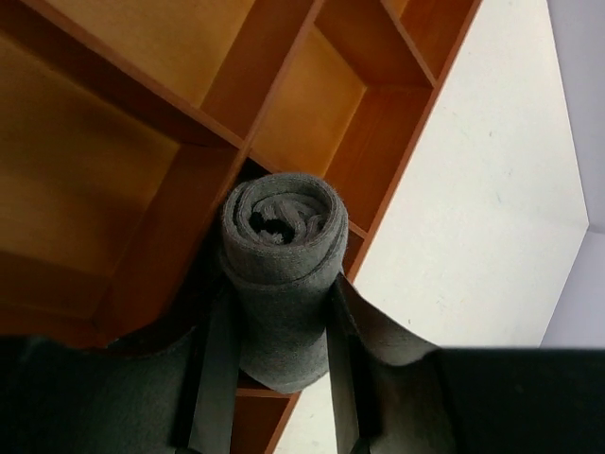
what depth is the point at (x=345, y=26) at
A rough figure will do. Answer: 17 centimetres.
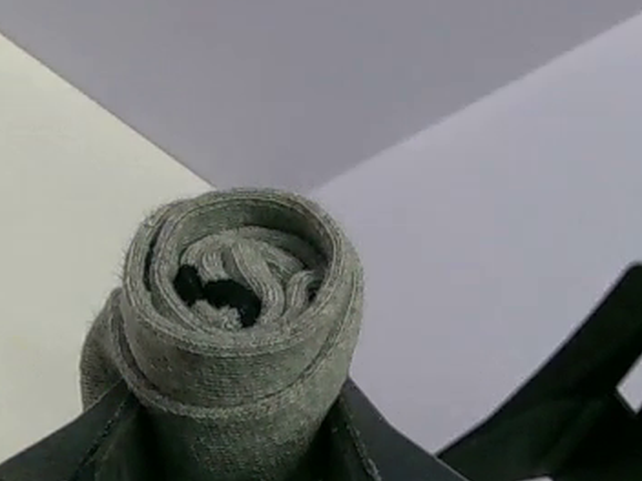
what depth is the point at (x=500, y=388) at
A rough figure will do. Answer: 81 centimetres.
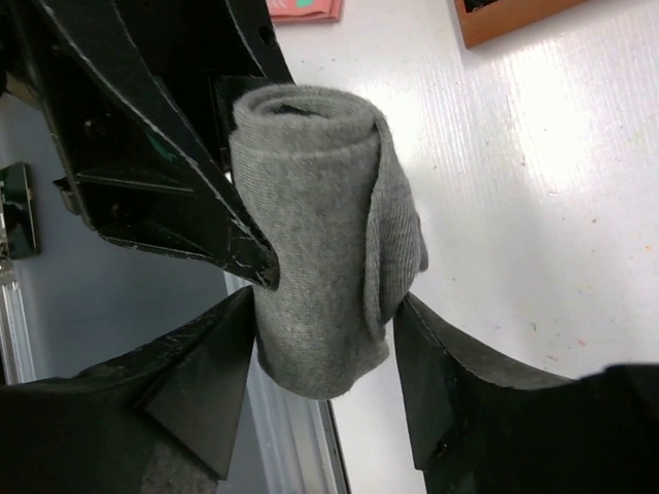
what depth is the point at (x=33, y=421) at
A rough figure will do. Answer: 5 centimetres.
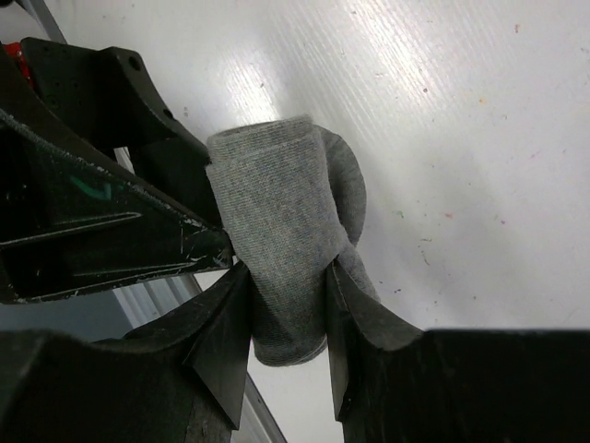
what depth is the point at (x=53, y=104) at
A rough figure will do. Answer: 16 centimetres.
